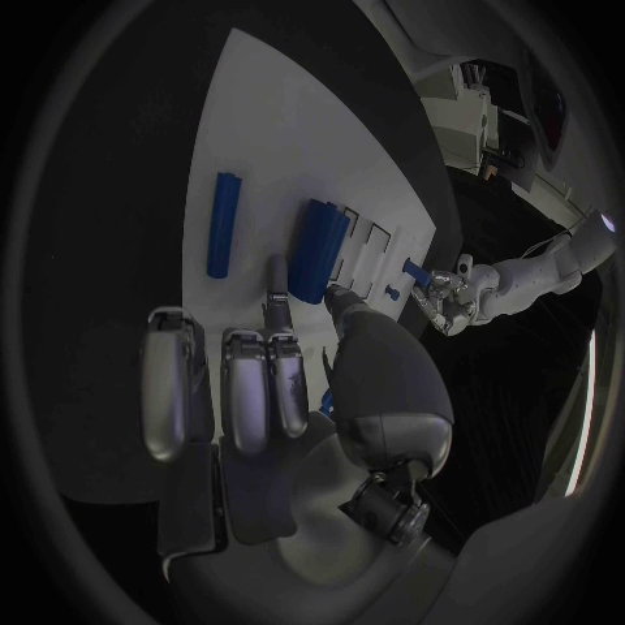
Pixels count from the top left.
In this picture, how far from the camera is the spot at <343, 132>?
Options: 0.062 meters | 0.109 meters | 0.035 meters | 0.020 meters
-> 0.109 meters
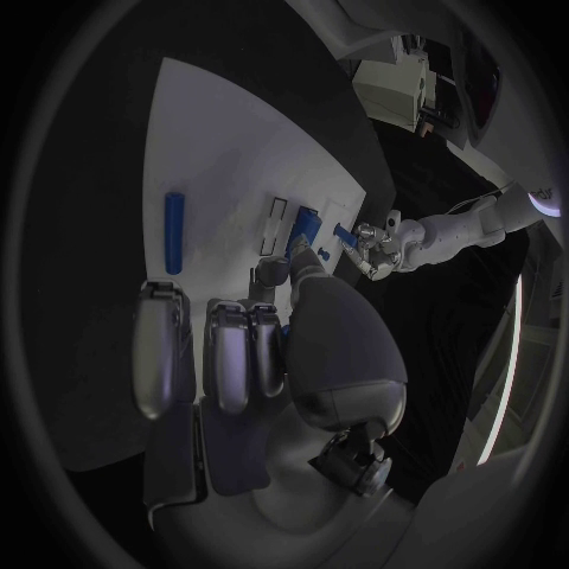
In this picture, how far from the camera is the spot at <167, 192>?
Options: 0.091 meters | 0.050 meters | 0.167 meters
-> 0.091 meters
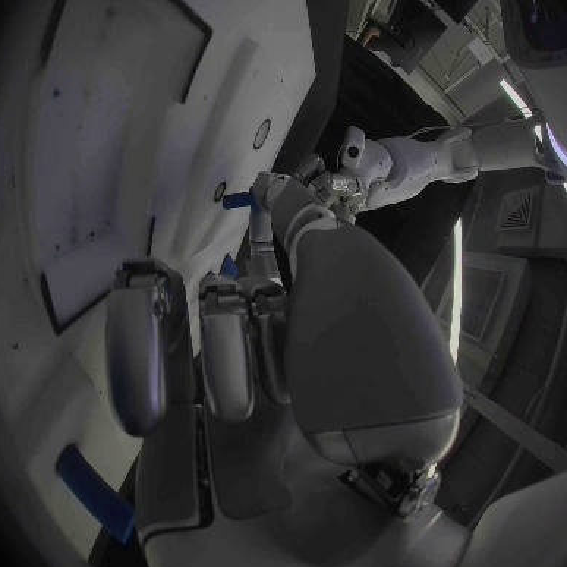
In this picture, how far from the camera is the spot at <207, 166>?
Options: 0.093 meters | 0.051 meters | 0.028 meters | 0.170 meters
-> 0.093 meters
